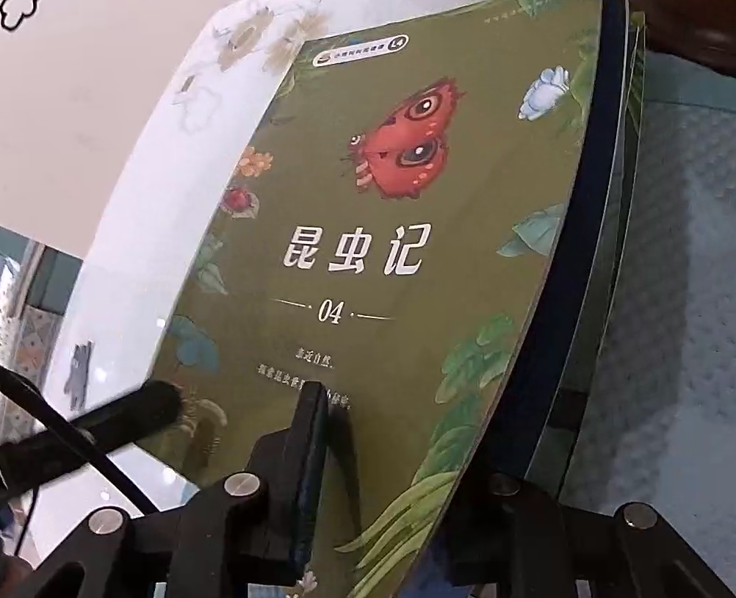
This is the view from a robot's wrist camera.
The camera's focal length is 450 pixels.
<question>Which is closer to where the photo was taken from, point (366, 236) or point (186, 308)?</question>
<answer>point (366, 236)</answer>
<question>Camera-to-point (550, 12) range?</question>
<answer>roughly 12.7 cm</answer>
<question>Along the optical axis, what's the offset from point (257, 186) to point (360, 18)?</question>
<answer>roughly 10.1 cm</answer>
